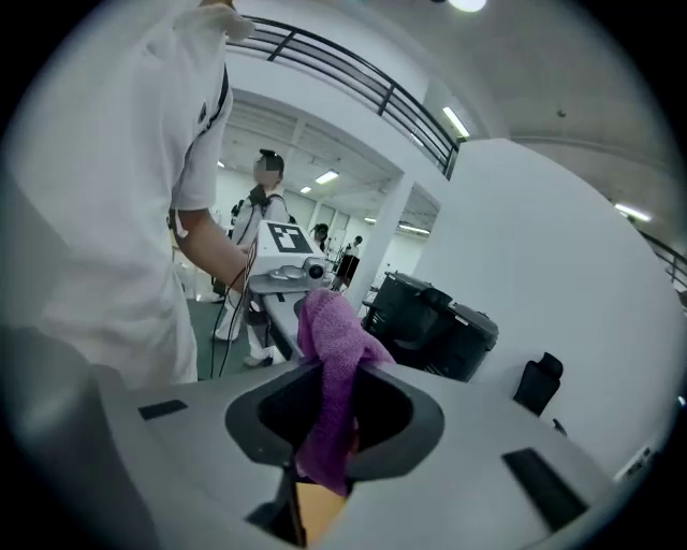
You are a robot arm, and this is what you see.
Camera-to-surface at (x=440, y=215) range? Somewhere near 7.4 ft.
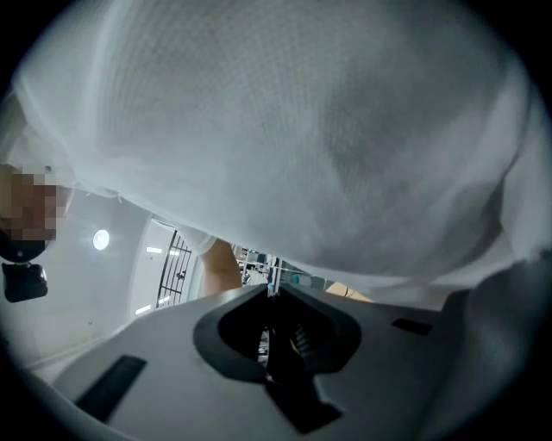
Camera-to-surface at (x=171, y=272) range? Somewhere near 11.5 ft.
